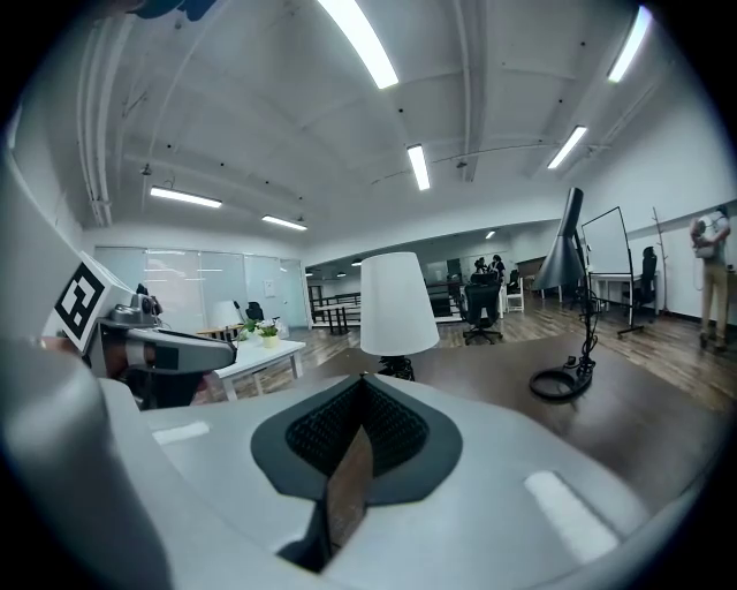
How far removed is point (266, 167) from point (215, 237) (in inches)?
81.29

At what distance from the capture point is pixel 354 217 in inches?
170.45

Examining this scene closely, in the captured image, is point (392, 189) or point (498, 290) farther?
point (392, 189)

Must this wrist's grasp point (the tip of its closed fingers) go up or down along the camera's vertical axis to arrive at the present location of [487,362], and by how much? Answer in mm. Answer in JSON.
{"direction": "down", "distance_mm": 198}

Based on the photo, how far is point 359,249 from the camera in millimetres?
4430

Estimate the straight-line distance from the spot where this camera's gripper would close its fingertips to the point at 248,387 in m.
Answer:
2.450

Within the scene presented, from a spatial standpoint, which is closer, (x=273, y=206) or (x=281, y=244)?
(x=273, y=206)

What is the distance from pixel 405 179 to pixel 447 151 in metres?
0.996

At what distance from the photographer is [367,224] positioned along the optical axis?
166.45 inches

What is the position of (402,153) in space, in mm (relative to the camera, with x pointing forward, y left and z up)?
(2490, -578, 2343)

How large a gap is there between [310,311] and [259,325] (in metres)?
3.960

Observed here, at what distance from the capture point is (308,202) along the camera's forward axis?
3.754 meters

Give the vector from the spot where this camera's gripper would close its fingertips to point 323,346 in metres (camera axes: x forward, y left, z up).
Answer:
(3.026, 0.849, -0.982)

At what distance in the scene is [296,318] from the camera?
15.656ft

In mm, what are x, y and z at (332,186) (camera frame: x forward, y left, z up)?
(3294, 762, 2207)

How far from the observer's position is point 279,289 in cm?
444.6

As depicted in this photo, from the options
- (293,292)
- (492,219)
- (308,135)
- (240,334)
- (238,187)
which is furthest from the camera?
(293,292)

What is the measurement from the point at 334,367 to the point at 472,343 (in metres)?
2.171

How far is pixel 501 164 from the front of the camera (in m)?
2.424

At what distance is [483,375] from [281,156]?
3.563m

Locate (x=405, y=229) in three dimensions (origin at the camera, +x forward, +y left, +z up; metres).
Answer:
(3.886, -0.871, 1.431)

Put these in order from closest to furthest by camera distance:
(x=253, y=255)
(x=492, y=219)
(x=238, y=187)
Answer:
(x=238, y=187), (x=492, y=219), (x=253, y=255)

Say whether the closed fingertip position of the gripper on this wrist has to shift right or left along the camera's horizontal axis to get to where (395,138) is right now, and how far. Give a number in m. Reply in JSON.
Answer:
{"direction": "right", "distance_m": 0.426}

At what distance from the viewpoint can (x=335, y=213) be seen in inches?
178.11

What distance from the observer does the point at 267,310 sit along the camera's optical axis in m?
4.079

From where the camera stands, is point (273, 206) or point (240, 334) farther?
point (273, 206)

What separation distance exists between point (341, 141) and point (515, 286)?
525.8 cm
